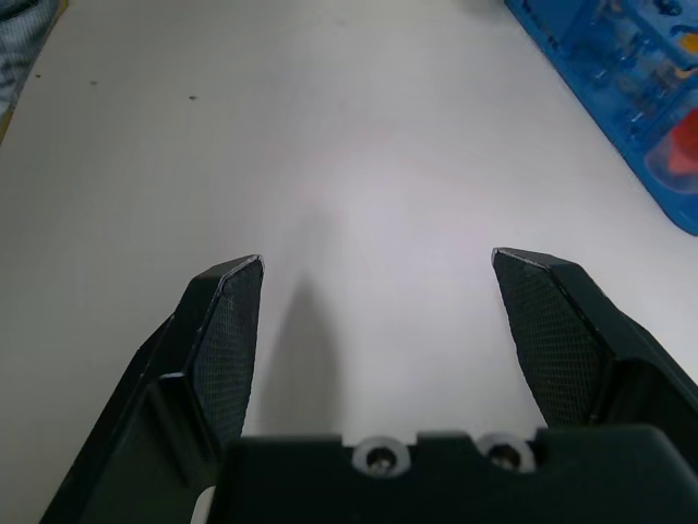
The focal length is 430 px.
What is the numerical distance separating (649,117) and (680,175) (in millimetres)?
27

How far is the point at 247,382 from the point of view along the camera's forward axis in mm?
84

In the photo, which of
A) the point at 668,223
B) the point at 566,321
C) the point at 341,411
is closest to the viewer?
the point at 566,321

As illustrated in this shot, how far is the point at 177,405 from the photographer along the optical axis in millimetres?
61

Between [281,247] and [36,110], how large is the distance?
11.5cm

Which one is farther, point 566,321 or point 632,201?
point 632,201

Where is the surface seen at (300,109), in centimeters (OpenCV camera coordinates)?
(-1.7, -6.0, 17.1)

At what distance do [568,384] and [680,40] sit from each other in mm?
163

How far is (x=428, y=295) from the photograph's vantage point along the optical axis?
0.13 metres

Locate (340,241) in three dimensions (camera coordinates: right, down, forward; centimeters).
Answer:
(-0.1, -0.6, 14.0)

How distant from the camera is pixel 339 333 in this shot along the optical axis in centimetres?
12.4

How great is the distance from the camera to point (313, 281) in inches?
5.20

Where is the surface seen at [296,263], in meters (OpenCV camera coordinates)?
(-0.015, 0.001, 0.135)

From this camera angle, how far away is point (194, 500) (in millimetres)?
68

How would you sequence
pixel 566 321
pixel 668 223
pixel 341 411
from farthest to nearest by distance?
1. pixel 668 223
2. pixel 341 411
3. pixel 566 321

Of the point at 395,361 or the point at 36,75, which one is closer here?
the point at 395,361

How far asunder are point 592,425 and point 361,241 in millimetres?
88

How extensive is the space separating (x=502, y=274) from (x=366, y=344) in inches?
1.72

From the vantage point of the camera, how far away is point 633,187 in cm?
17.4

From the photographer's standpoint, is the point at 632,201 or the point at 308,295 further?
the point at 632,201

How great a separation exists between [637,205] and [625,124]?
0.04m

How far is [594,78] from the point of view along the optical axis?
0.19 meters

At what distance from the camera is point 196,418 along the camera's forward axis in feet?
0.21
